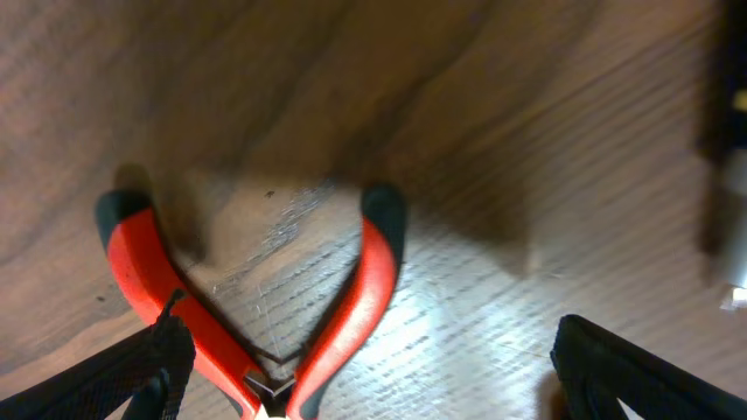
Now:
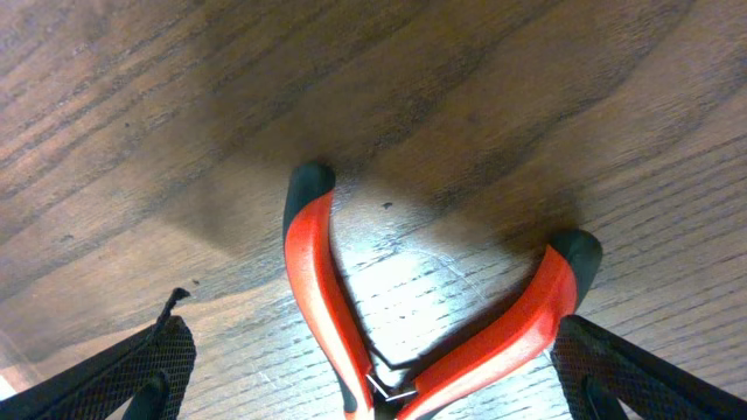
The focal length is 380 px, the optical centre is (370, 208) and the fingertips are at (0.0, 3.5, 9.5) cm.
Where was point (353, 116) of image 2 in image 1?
[216, 110]
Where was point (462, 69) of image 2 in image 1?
[314, 46]
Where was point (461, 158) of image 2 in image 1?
[332, 136]
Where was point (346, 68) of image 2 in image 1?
[198, 63]
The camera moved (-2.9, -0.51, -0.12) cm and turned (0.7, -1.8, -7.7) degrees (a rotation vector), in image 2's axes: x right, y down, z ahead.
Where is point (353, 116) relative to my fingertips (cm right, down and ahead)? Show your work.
Same point in image 1: (216, 110)
Lens distortion: small
Without the rotation = (216, 110) rotated by (-0.7, 1.8, 7.7) degrees = (244, 97)
Shift in x = 244 - 353 = -109 px
Pixels from centre = 244 - 370 = -126 px
Depth = (focal length * move right - pixels from centre * move ahead) / shift = (380 * (-2.9) - (-126) * (-0.12)) / (-109) = (-1102 - 15.12) / (-109) = -1117.12 / (-109) = 10.2 cm
Right of the camera = (x - centre x) * depth / focal length = (353 - 370) * 10.2 / 380 = -0.5 cm
Down from the camera = (y - centre y) * depth / focal length = (116 - 208) * 10.2 / 380 = -2.5 cm
Offset = (right, down, depth) - fingertips = (-0.5, -2.5, 10.2) - (0.0, 3.5, 9.5) = (-0.5, -6.0, 0.7) cm
Between the fingers? no
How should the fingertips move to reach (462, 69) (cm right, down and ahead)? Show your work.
Same point in image 1: (314, 46)
Lens distortion: small
Without the rotation = (314, 46) rotated by (-0.7, 1.8, 7.7) degrees = (348, 47)
Shift in x = 348 - 462 = -114 px
Pixels from centre = 348 - 370 = -22 px
Depth = (focal length * move right - pixels from centre * move ahead) / shift = (380 * (-2.9) - (-22) * (-0.12)) / (-114) = (-1102 - 2.64) / (-114) = -1104.64 / (-114) = 9.7 cm
Right of the camera = (x - centre x) * depth / focal length = (462 - 370) * 9.7 / 380 = 2.3 cm
Down from the camera = (y - centre y) * depth / focal length = (69 - 208) * 9.7 / 380 = -3.5 cm
Offset = (right, down, depth) - fingertips = (2.3, -3.5, 9.7) - (0.0, 3.5, 9.5) = (2.3, -7.0, 0.2) cm
Between the fingers? no
